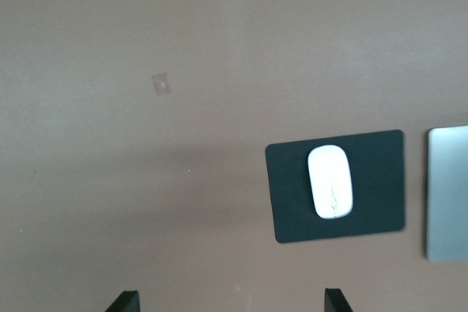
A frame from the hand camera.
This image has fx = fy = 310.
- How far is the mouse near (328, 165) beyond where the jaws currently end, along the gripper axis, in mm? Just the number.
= 307
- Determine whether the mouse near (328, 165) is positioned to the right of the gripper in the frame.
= Yes.
